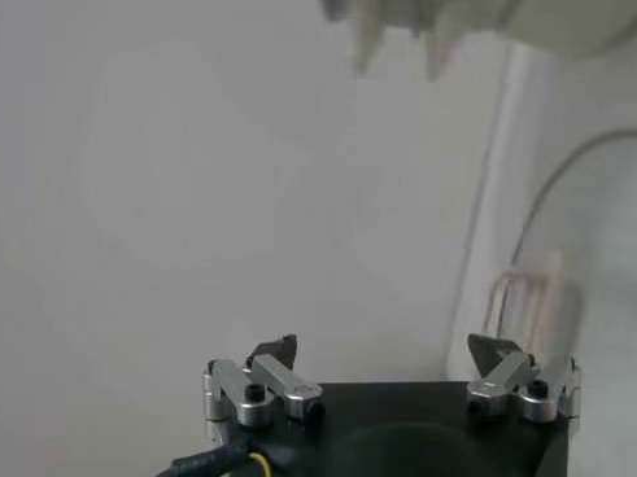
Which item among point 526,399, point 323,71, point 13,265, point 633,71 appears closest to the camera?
point 526,399

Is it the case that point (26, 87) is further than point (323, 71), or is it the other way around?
point (26, 87)

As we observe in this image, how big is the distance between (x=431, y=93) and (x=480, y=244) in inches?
9.09

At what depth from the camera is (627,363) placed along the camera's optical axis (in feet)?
0.75

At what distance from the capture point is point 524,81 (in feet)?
1.64

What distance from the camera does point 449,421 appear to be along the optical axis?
144 mm

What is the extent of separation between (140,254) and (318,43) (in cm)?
42.9

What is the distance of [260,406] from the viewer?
0.508ft

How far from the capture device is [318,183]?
0.66 meters

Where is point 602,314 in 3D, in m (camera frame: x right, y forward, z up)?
(0.185, 0.258, -0.049)

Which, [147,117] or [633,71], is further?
[147,117]

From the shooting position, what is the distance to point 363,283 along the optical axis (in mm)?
668

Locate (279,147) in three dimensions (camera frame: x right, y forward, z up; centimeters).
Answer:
(-5.7, 65.5, 13.8)

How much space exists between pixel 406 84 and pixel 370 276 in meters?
0.29

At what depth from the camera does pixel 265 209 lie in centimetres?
67.3

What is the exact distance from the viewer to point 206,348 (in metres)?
0.72

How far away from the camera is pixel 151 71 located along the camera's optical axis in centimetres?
66.8

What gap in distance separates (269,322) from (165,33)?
0.47m

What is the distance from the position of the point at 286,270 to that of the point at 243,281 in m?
0.07

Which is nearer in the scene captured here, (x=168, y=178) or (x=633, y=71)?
(x=633, y=71)

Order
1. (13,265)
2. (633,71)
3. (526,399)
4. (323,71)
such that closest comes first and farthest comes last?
(526,399) → (633,71) → (323,71) → (13,265)

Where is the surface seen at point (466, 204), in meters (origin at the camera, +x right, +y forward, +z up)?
(0.224, 0.628, 0.052)

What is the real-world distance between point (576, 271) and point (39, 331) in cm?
81.7
